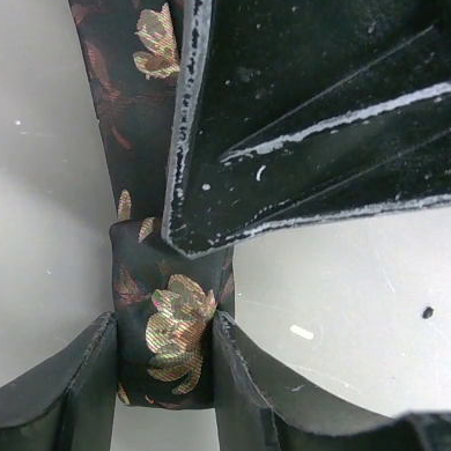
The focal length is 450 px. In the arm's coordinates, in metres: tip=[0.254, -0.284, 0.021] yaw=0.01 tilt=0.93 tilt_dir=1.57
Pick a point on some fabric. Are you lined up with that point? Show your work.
Fabric: at (169, 294)
Going straight down, the gripper lands at: (163, 323)
Offset right in the image ≈ 0.001 m
Offset up in the image ≈ 0.010 m
Image right, in the arm's axes = (cos(yaw), sin(yaw)) = (cos(0.01), sin(0.01)) = (1.000, 0.010)
Image up, in the arm's axes = (-sin(yaw), cos(yaw)) = (-0.010, 1.000)
Move = offset right * image right + offset up * image up = 0.001 * (1.000, 0.010) + 0.010 * (-0.010, 1.000) = (0.001, 0.010) m
Target = tip + move = (0.254, -0.284) + (0.001, 0.010) = (0.255, -0.274) m
Length of the move = sqrt(0.001^2 + 0.010^2) = 0.010 m
Lined up (within 0.02 m)? 0.010 < 0.02, so yes
